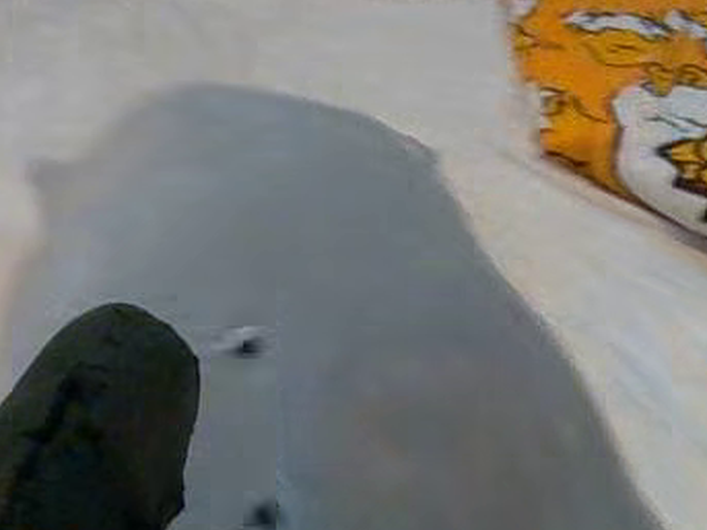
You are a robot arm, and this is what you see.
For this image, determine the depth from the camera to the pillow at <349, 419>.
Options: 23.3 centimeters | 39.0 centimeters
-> 23.3 centimeters
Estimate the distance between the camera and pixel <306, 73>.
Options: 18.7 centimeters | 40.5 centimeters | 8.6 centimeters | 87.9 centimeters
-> 87.9 centimeters
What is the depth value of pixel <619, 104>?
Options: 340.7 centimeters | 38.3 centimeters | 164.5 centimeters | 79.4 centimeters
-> 79.4 centimeters
